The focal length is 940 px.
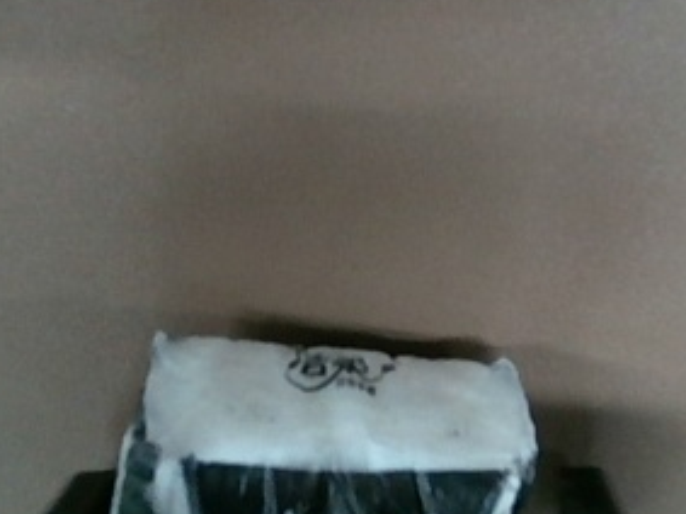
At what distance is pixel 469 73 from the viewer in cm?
12.5

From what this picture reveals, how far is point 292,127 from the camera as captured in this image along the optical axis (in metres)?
0.13

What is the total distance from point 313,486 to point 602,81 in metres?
0.06

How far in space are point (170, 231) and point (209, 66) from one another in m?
0.03

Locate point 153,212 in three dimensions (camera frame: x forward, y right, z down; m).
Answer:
(0.138, -0.027, -0.007)

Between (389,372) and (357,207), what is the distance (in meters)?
0.03

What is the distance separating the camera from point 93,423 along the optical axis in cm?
15.5

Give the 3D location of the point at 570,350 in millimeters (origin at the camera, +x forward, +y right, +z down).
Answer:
(142, 35, 14)

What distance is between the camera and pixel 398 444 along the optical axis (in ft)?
0.37

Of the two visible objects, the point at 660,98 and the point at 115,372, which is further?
the point at 115,372

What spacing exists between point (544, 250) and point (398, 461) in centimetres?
4.1

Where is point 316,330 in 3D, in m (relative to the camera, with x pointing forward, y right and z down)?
(0.145, -0.004, 0.011)

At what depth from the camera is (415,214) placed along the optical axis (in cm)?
13.5

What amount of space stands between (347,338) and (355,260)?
0.043 ft

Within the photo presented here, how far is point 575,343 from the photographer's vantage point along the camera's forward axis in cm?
14.2

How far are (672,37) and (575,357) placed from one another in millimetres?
50

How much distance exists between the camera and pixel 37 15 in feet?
0.42

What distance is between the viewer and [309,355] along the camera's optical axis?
12.8cm

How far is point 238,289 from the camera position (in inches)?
5.61

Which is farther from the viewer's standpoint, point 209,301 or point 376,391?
point 209,301
